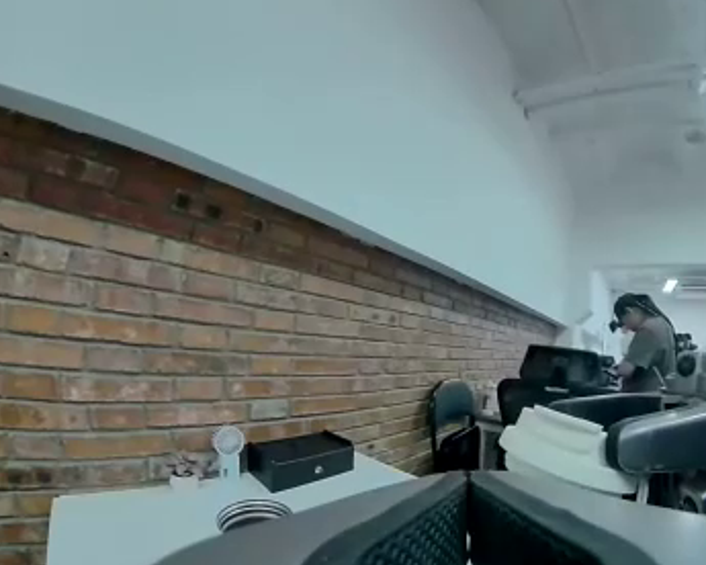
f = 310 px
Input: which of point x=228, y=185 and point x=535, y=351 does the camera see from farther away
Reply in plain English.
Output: Comparing point x=228, y=185 with point x=535, y=351, the object at greater depth is point x=535, y=351.
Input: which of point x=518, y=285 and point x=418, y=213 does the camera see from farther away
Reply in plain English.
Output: Comparing point x=518, y=285 with point x=418, y=213, the object at greater depth is point x=518, y=285.
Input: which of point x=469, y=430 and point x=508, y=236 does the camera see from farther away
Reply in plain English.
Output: Comparing point x=469, y=430 with point x=508, y=236, the object at greater depth is point x=508, y=236.
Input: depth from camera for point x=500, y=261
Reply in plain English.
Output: The z-distance from the camera to point x=500, y=261 is 1.43 m.
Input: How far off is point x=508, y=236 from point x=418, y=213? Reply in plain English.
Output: Taking depth into account, point x=418, y=213 and point x=508, y=236 are 0.78 m apart.
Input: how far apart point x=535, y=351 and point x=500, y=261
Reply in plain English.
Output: Going straight from point x=535, y=351 to point x=500, y=261 covers 0.55 m.
